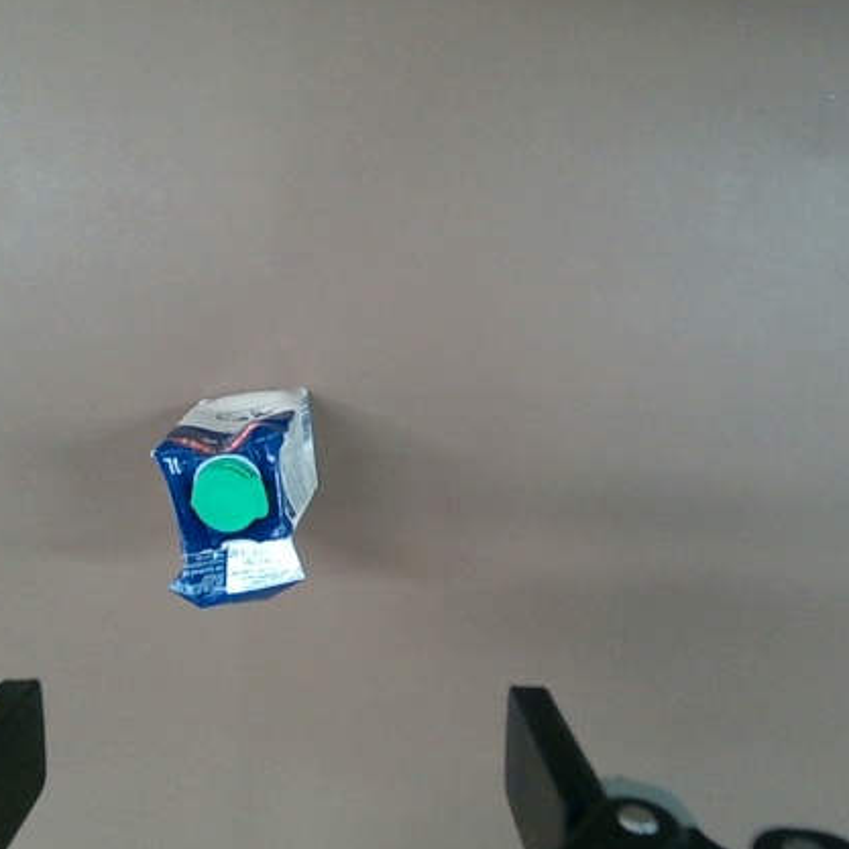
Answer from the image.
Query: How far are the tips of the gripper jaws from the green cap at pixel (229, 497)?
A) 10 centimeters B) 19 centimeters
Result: B)
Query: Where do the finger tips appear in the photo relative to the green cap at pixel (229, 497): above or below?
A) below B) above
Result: A)
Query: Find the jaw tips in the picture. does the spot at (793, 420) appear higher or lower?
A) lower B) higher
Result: B)
